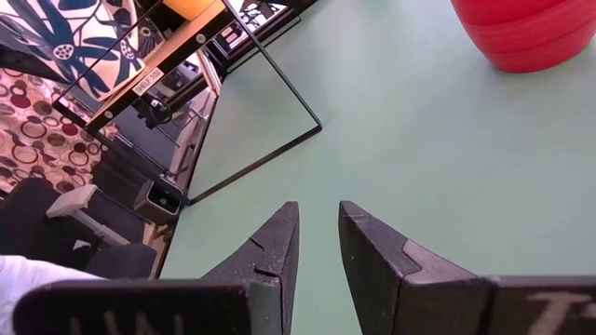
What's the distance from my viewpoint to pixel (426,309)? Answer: 5.1 cm
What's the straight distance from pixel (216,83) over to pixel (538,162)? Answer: 60.7 cm
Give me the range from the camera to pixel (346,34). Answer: 43.6 cm
